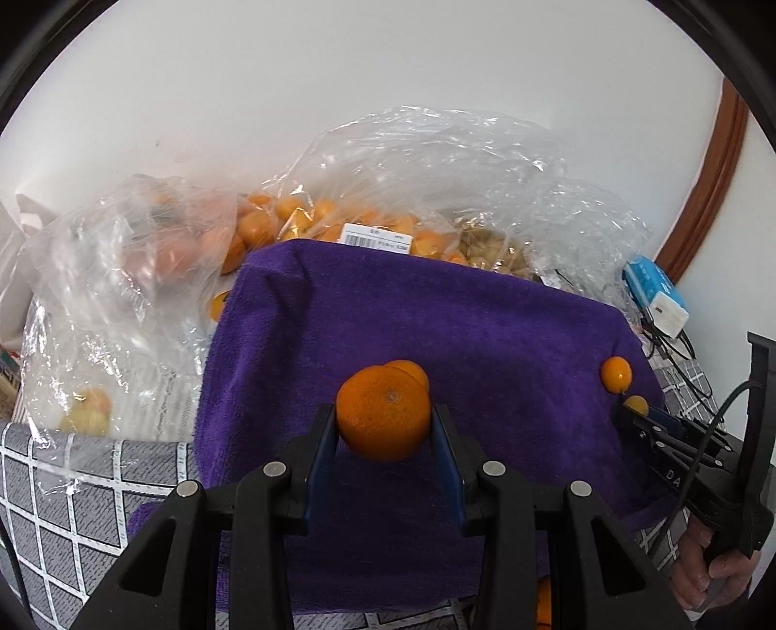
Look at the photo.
- If this photo were turned upside down, would the round orange seen at (383, 407) show up to the right or left of the small orange fruit seen at (615, 370)?
- Right
- With one ping from a sonar on the camera, would it pick up the echo off the round orange seen at (383, 407) before the one off the small orange fruit seen at (615, 370)?
- Yes
- If this photo were mirrored horizontally, which would appear on the right, the round orange seen at (383, 407) or the small orange fruit seen at (615, 370)?
- The round orange
- A helper must lay a rope straight from the camera to one object. Which requires the longest rope, the small orange fruit seen at (615, 370) or the round orange seen at (383, 407)?
- The small orange fruit
